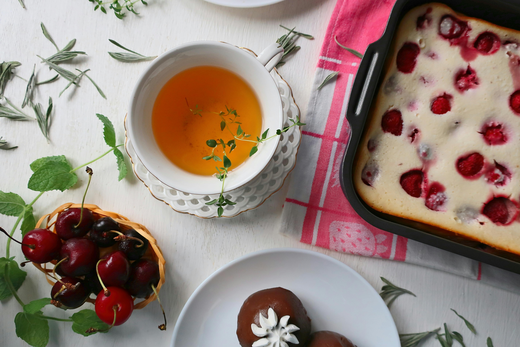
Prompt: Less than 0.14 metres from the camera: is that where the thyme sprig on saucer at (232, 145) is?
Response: no

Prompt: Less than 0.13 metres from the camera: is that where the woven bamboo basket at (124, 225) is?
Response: no

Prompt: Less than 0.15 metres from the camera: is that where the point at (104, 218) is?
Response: no

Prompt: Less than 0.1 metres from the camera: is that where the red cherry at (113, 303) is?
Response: no

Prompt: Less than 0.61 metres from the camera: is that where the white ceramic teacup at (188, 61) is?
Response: yes

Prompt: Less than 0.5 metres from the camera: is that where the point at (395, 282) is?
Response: yes

